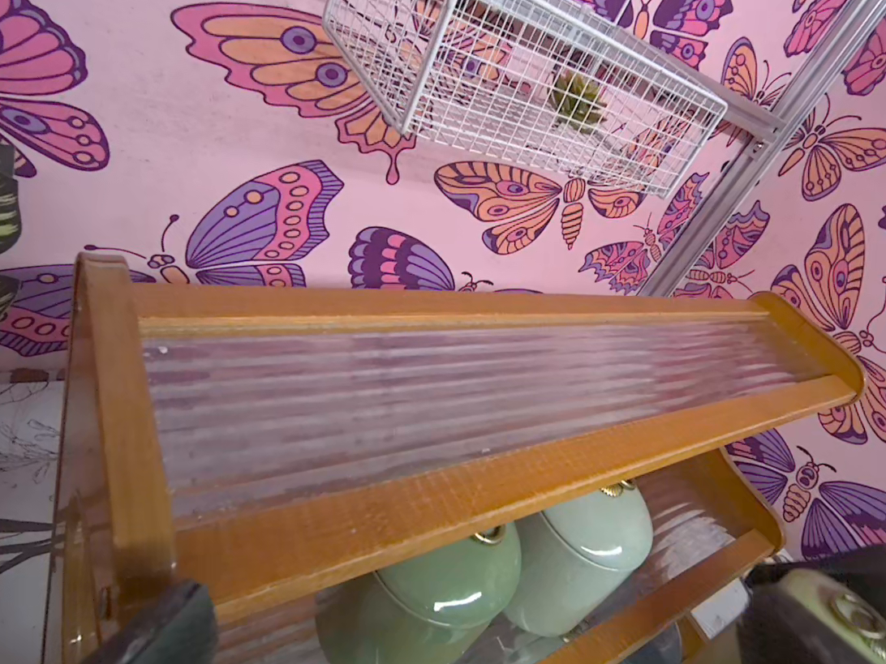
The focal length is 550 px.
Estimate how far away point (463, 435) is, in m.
0.20
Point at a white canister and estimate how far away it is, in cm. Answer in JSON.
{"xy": [585, 540], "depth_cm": 26.7}
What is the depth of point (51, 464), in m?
0.40
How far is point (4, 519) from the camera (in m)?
0.37
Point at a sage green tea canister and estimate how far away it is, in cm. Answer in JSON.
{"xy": [402, 621], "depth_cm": 21.3}
